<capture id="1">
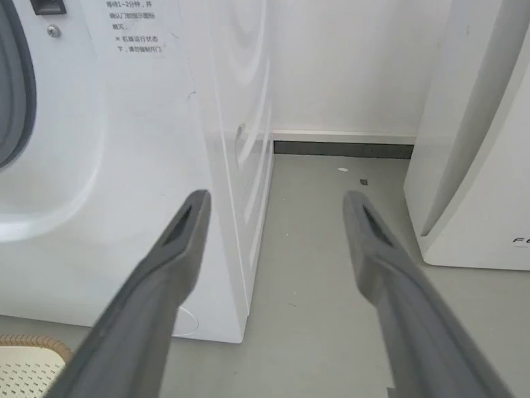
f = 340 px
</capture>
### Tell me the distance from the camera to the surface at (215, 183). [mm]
In camera coordinates, the surface at (215, 183) has a depth of 300mm.

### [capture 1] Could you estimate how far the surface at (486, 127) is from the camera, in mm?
From where the picture was taken, the surface at (486, 127) is about 428mm away.

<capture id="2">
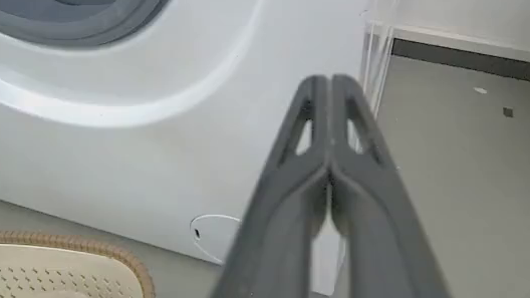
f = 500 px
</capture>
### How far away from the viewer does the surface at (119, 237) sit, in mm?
The camera sees the surface at (119, 237) at a depth of 695mm.

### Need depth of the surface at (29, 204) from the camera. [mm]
In this image, the depth of the surface at (29, 204) is roughly 704mm.

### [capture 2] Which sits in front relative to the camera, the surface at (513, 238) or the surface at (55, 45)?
Between the surface at (513, 238) and the surface at (55, 45), the lens is nearest to the surface at (55, 45).

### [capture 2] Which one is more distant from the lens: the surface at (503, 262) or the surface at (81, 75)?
Depth comparison of the surface at (503, 262) and the surface at (81, 75): the farther is the surface at (503, 262).

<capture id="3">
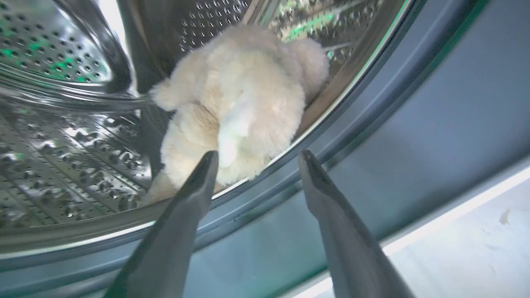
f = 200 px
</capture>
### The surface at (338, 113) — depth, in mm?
In this image, the depth of the surface at (338, 113) is roughly 154mm.

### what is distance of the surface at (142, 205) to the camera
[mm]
Along the camera's viewing axis, the surface at (142, 205) is 178mm out.

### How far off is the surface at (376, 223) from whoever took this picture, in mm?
The surface at (376, 223) is at a depth of 123mm.

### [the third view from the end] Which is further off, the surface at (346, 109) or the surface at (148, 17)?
Checking the surface at (346, 109) against the surface at (148, 17), the farther from the camera turns out to be the surface at (346, 109).

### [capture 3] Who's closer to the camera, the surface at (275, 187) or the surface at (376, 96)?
In the depth comparison of the surface at (275, 187) and the surface at (376, 96), the closer one is the surface at (376, 96).

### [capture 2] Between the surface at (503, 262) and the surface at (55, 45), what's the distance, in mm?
The Euclidean distance from the surface at (503, 262) to the surface at (55, 45) measures 591mm.

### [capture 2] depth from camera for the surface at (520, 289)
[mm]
The surface at (520, 289) sits 628mm from the camera.

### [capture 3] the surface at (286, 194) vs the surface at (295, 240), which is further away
When the surface at (286, 194) and the surface at (295, 240) are compared by camera distance, the farther is the surface at (286, 194).

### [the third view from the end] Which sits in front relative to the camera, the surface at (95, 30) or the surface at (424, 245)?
Between the surface at (95, 30) and the surface at (424, 245), the one closer to the camera is the surface at (95, 30).

